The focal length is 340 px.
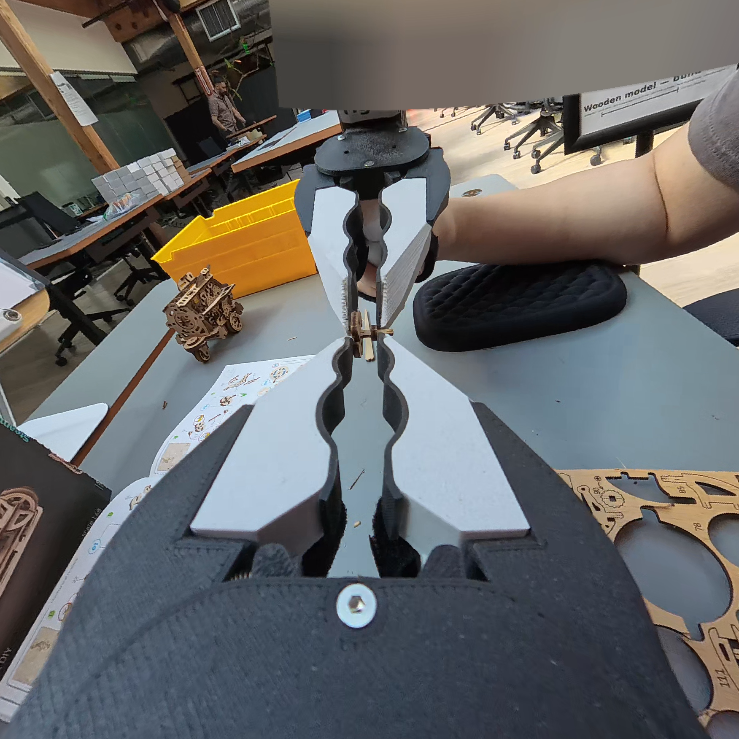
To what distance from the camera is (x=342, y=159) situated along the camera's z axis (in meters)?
0.211

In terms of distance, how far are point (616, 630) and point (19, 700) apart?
32.3 centimetres

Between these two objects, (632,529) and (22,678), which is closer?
(632,529)

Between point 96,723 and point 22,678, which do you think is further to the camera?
point 22,678

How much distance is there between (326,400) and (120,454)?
35.9 cm

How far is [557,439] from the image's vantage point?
223 millimetres

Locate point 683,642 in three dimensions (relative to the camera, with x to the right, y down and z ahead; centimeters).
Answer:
(12.8, 11.1, 14.1)

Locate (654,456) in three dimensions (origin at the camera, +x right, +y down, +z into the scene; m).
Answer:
(0.164, 0.050, 0.198)

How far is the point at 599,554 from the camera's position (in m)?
0.061

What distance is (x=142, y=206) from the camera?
232.7 cm

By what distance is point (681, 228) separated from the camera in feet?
0.996

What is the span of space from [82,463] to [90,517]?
10.6cm

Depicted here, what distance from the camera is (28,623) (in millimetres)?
229

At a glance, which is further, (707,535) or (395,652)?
(707,535)

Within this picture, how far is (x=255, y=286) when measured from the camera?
54.8 cm

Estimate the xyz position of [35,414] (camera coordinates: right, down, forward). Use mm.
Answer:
(-468, 61, 471)

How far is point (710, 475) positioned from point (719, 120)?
0.250 meters

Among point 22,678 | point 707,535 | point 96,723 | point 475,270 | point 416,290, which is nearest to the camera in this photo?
point 96,723

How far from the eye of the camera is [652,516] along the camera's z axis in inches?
6.92

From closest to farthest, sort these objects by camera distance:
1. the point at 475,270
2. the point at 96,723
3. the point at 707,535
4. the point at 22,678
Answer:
the point at 96,723 → the point at 707,535 → the point at 22,678 → the point at 475,270

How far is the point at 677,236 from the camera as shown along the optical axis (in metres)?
0.310

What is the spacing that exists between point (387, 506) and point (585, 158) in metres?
3.262

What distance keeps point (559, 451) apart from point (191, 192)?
12.727 feet
